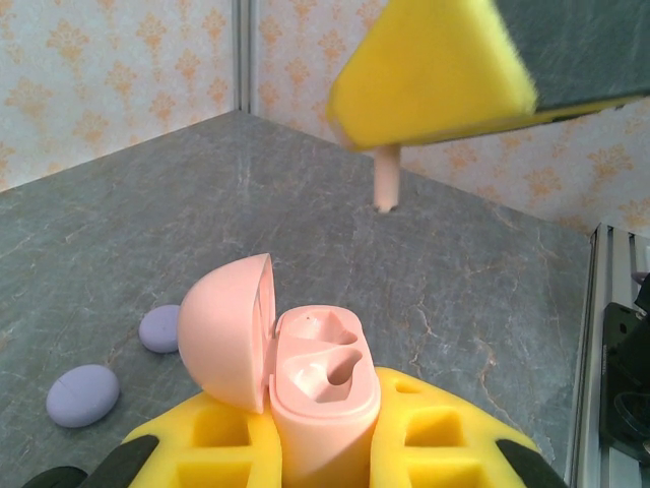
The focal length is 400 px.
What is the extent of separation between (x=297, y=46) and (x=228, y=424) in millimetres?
819

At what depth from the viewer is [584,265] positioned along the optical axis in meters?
0.54

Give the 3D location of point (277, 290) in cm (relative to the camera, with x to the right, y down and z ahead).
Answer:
(-4.6, 5.0, 44.0)

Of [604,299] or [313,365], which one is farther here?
[604,299]

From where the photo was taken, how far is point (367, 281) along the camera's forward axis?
0.47 m

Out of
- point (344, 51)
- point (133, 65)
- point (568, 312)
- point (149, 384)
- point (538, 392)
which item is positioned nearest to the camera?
point (149, 384)

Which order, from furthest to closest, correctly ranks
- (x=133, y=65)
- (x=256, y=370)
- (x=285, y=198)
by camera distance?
1. (x=133, y=65)
2. (x=285, y=198)
3. (x=256, y=370)

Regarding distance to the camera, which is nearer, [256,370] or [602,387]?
[256,370]

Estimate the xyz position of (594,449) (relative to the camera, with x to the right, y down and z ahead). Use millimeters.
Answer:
(232, 173, 334)

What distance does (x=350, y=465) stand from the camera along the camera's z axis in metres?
0.07

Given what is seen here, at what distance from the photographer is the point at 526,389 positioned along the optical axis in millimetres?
373

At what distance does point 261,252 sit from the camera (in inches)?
19.17

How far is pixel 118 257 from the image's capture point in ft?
1.49

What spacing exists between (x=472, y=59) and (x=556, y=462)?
0.36 m

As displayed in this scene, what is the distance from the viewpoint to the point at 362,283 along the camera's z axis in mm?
464

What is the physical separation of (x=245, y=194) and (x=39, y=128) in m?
0.31

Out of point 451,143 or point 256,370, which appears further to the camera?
point 451,143

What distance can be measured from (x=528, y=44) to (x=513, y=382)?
38.2 cm

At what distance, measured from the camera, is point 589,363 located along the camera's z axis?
405 millimetres

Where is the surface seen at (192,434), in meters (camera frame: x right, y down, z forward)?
(-0.020, 0.030, 0.063)

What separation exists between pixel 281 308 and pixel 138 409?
160 mm

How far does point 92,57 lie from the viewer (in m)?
0.59

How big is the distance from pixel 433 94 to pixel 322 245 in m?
0.44
